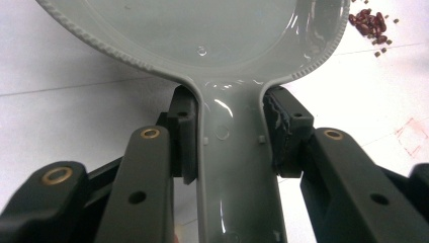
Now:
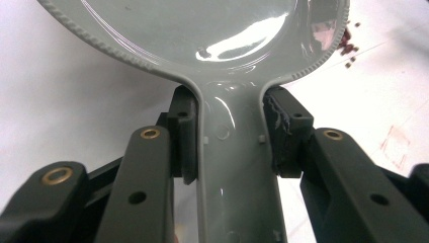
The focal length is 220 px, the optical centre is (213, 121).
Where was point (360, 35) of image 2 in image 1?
[396, 31]
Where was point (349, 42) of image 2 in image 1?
[383, 33]
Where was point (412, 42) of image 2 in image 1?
out of view
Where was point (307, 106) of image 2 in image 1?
[328, 79]
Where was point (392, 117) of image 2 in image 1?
[413, 111]
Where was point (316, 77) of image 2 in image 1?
[342, 57]
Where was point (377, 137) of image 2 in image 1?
[394, 123]
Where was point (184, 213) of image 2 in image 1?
hidden
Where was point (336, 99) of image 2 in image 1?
[358, 80]
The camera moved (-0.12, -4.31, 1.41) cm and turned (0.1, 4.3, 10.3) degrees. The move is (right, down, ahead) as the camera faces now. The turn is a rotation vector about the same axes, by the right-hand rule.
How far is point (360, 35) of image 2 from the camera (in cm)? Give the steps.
Match in image 1: (396, 31)
Lens distortion: small
With the camera's turn undone = (396, 31) rotated by (-0.1, -4.3, -10.3) degrees = (352, 8)
Parallax in y = 8 - 35 = -27 px
Pixels from centre = 8 - 121 = -113 px
Depth = (focal length * move down - pixels from centre * move ahead) / parallax = (220 * (-4.31) - (-113) * 1.41) / (-27) = (-948.2 - (-159.33)) / (-27) = -788.87 / (-27) = 29.2 cm
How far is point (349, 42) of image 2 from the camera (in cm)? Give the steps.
Match in image 1: (383, 33)
Lens distortion: small
With the camera's turn undone = (383, 33) rotated by (-0.1, -4.3, -10.3) degrees = (341, 12)
Parallax in y = 12 - 42 = -30 px
Pixels from centre = 12 - 121 = -109 px
Depth = (focal length * move down - pixels from centre * move ahead) / parallax = (220 * (-4.31) - (-109) * 1.41) / (-30) = (-948.2 - (-153.69)) / (-30) = -794.51 / (-30) = 26.5 cm
